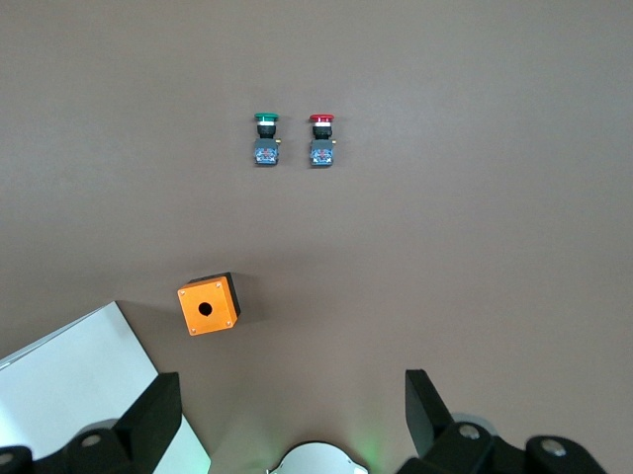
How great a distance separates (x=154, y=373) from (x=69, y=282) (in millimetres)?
218

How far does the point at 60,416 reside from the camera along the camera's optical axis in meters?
0.450

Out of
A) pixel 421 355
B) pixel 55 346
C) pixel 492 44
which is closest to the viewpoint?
pixel 55 346

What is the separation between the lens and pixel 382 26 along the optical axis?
0.588 m

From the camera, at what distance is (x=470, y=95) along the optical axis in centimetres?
60.4

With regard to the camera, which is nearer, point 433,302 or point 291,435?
point 433,302

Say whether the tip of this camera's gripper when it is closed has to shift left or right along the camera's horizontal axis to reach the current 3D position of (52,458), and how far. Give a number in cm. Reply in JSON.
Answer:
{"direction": "left", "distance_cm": 6.3}

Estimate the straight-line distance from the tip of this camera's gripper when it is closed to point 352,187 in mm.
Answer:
493

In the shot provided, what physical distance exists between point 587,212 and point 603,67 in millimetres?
228

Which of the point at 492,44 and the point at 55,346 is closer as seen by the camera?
the point at 55,346

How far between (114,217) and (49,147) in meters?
0.152

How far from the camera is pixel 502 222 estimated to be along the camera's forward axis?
63.7 cm

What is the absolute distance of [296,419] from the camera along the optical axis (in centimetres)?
70.2

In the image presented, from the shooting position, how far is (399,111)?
60.9cm

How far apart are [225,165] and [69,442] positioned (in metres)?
0.559

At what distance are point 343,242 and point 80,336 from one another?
418 mm

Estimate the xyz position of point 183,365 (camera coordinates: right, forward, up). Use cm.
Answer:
(-24.3, 68.6, -23.0)

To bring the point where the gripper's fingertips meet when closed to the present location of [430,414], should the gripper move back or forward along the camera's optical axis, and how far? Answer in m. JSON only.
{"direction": "back", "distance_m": 0.048}

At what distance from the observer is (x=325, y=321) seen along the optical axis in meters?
0.669

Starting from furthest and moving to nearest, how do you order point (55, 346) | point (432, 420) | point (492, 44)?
1. point (492, 44)
2. point (55, 346)
3. point (432, 420)

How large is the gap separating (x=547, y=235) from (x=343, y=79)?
0.426 meters

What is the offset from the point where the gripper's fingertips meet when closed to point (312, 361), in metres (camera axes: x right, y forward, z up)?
(-0.001, 0.518, -0.161)

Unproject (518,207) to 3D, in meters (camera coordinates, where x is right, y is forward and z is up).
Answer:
(0.332, 0.633, 0.051)

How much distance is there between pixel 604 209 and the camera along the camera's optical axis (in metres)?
0.631

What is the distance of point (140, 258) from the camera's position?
0.654 m

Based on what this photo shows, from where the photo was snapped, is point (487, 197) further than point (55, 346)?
Yes

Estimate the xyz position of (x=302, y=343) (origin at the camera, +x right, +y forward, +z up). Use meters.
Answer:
(-0.029, 0.677, -0.185)
